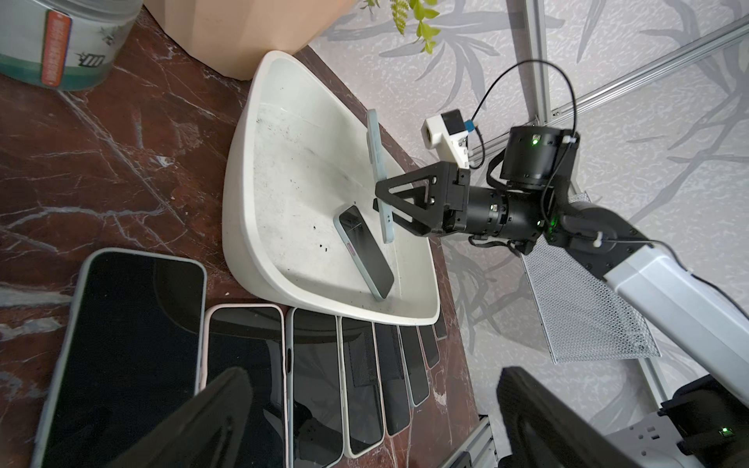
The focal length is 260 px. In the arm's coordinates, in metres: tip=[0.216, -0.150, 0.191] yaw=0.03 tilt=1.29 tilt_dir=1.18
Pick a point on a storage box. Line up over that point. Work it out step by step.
Storage box: at (242, 226)
Where the gripper would land: (163, 400)
Gap right in the picture ≈ -0.018 m (measured in the arm's xy plane; from this camera angle, the point appears right of the landing spot)
Gap up in the picture ≈ 0.095 m
Picture right, in the arm's axes = (cos(yaw), sin(yaw)) = (cos(0.03), sin(0.03)) = (1.000, 0.030)
Picture up, in the arm's axes = (-sin(yaw), cos(yaw)) = (-0.030, 1.000)
Move = gap right · picture right + gap up · picture up = -0.018 · (1.000, 0.030) + 0.095 · (-0.030, 1.000) = (-0.021, 0.094) m
Goal = tip + move = (0.216, -0.150) + (-0.021, 0.094) = (0.195, -0.056) m
Distance to move = √((-0.021)² + 0.094²) = 0.096 m
Already lined up (within 0.02 m)? 0.096 ≥ 0.02, so no
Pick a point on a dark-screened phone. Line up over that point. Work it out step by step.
Dark-screened phone: at (377, 149)
Where the gripper would land: (163, 400)
Gap right in the picture ≈ 0.079 m
Gap up in the picture ≈ 0.232 m
Picture right, in the arm's axes = (cos(yaw), sin(yaw)) = (cos(0.03), sin(0.03)) = (1.000, 0.030)
Picture up, in the arm's axes = (-sin(yaw), cos(yaw)) = (-0.030, 1.000)
Move = gap right · picture right + gap up · picture up = 0.079 · (1.000, 0.030) + 0.232 · (-0.030, 1.000) = (0.072, 0.234) m
Goal = tip + move = (0.216, -0.150) + (0.072, 0.234) = (0.288, 0.084) m
Distance to move = √(0.072² + 0.234²) = 0.245 m
Already lined up (within 0.02 m)? 0.245 ≥ 0.02, so no
